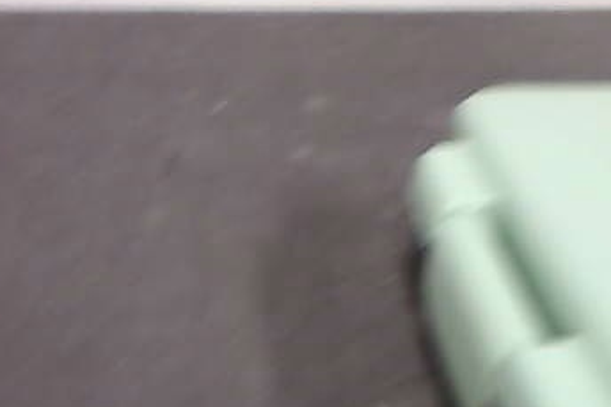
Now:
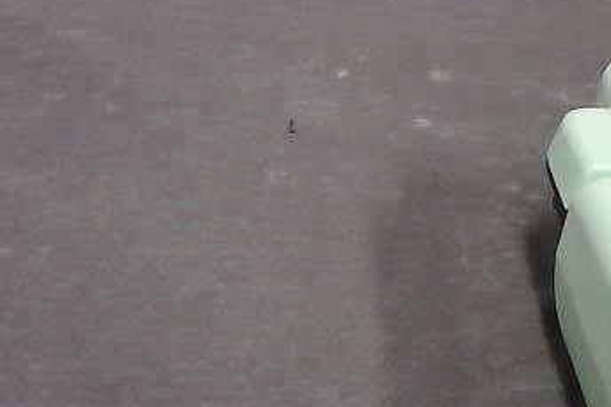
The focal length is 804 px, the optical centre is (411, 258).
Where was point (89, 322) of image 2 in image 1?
out of view
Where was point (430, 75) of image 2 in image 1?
[306, 105]
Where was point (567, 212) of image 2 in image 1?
[427, 247]
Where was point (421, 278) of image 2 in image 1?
[305, 308]
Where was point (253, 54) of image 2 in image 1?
[128, 91]
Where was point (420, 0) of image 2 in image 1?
[294, 28]
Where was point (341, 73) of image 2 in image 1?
[217, 107]
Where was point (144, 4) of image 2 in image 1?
[12, 43]
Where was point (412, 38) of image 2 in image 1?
[288, 67]
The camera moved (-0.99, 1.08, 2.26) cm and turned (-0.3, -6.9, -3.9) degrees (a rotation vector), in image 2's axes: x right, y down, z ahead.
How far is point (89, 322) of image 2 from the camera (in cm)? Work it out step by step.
In image 1: out of view, so can't triangulate
Depth ~ 30.7 cm
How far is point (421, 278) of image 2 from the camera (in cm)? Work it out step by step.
In image 1: (305, 308)
Lens distortion: small
With the camera's turn undone = (305, 308) rotated by (0.3, 6.9, 3.9) degrees = (399, 299)
Disparity in x = 399 - 421 = -22 px
Pixels from centre = 399 - 411 = -12 px
Depth = (focal length * move right - pixels from centre * move ahead) / disparity = (804 * (-0.99) - (-12) * 2.26) / (-22) = (-795.96 - (-27.12)) / (-22) = -768.84 / (-22) = 34.9 cm
